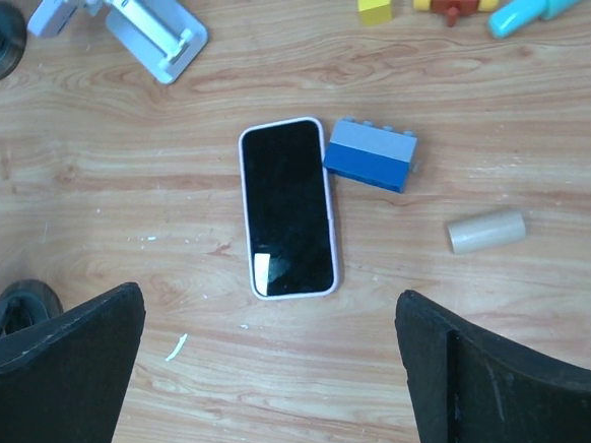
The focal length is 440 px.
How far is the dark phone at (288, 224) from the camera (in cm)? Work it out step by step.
Physical span ≈ 14.9 cm
Edge pixels: (280, 122), (295, 296)
Apparent span = √((295 - 280)² + (296 - 122)²) = 175 px
Distance = focal length × physical span / apparent span = 440 × 14.9 / 175 = 37.5 cm
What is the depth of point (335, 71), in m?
0.375
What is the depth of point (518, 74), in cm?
33.3
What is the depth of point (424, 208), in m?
0.347
